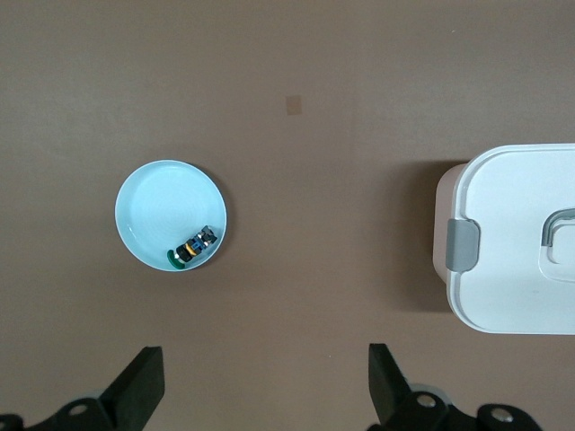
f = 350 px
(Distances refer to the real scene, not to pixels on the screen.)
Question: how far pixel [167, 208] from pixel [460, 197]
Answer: approximately 444 millimeters

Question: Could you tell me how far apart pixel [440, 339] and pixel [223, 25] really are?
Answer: approximately 630 millimeters

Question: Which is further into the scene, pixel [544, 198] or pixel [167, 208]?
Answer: pixel [167, 208]

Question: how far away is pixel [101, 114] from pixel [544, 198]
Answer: approximately 642 millimeters

